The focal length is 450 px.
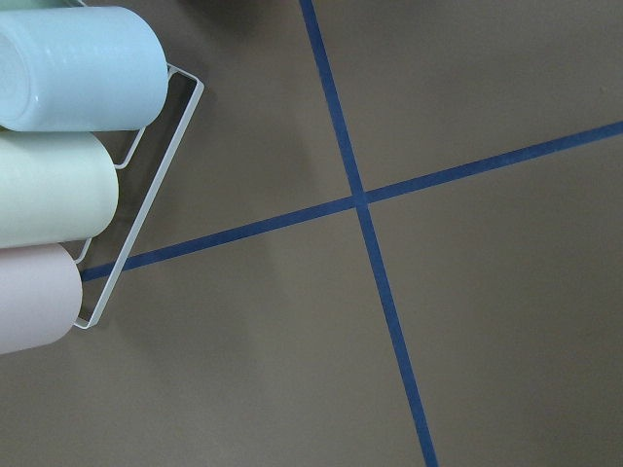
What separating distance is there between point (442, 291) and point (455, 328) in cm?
3.2

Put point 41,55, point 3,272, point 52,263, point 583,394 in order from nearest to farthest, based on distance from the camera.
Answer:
1. point 41,55
2. point 3,272
3. point 52,263
4. point 583,394

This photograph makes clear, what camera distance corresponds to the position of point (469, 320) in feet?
1.21

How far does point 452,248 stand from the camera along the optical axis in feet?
1.21

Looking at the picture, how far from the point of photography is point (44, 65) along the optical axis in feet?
0.76

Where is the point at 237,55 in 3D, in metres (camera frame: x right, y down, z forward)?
(-0.062, -0.149, 0.375)

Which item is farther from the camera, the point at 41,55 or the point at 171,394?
the point at 171,394

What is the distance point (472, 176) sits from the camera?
36.5 centimetres

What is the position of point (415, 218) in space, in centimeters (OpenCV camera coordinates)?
(8.4, -1.5, 37.0)

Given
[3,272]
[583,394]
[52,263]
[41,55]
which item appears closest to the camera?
[41,55]

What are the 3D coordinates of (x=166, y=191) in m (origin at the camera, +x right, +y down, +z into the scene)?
(-0.123, -0.038, 0.383)

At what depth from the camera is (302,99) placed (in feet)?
1.22

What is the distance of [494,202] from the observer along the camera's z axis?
1.197 ft

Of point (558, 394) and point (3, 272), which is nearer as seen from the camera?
point (3, 272)

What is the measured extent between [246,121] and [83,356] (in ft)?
0.81

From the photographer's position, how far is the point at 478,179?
0.36m

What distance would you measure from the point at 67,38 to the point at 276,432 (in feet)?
1.06

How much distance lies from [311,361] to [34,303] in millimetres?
209

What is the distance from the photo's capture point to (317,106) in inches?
14.64

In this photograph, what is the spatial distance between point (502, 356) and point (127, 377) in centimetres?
31.7

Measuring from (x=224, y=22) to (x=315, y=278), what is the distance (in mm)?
225

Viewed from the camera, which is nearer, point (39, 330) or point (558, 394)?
point (39, 330)

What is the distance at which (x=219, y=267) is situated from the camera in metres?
0.38
